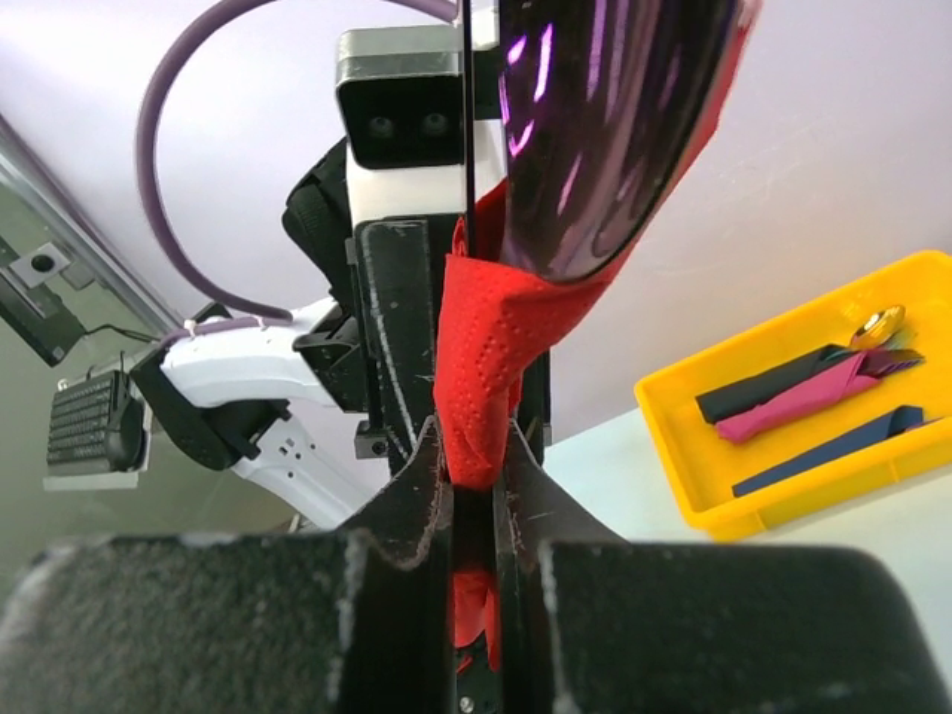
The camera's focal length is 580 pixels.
i need the depth for the spoon bowl located at (x=610, y=118)

0.058m

Estimate the distance between the fingertips and the red paper located at (x=478, y=386).

0.064m

